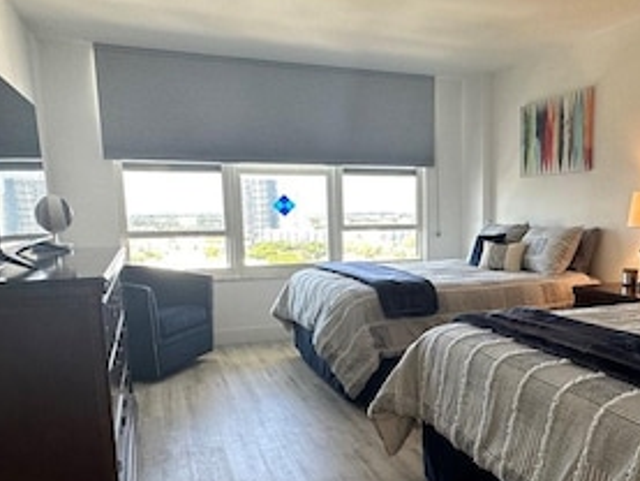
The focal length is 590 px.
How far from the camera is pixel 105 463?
6.76ft

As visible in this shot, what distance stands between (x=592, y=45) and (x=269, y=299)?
3.38 m

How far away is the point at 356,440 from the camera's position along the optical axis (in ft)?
9.89

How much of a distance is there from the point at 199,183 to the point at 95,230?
2.95 ft

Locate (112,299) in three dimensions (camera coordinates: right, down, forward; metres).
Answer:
(-0.89, 0.29, 2.87)

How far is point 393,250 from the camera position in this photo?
5.91 metres

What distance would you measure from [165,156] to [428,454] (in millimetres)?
3608

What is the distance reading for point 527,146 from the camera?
16.5 ft

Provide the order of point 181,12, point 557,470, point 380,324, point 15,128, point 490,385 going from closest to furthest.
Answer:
1. point 557,470
2. point 490,385
3. point 15,128
4. point 380,324
5. point 181,12

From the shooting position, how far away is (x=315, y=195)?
5.68 m

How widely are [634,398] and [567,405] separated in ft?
0.63

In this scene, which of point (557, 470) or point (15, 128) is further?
point (15, 128)

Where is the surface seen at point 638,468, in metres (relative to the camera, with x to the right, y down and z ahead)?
(0.77, 0.55, 1.26)

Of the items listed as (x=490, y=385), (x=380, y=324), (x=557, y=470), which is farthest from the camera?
(x=380, y=324)

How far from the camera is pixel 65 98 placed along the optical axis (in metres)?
5.14

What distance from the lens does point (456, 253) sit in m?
5.98

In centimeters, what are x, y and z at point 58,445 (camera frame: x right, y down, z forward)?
(-81, 67, 203)

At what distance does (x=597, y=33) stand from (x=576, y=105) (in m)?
0.51

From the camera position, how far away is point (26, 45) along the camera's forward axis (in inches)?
186

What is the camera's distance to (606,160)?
4.13m

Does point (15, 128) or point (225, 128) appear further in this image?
point (225, 128)

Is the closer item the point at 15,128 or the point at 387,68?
the point at 15,128

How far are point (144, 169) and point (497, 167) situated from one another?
3.11m
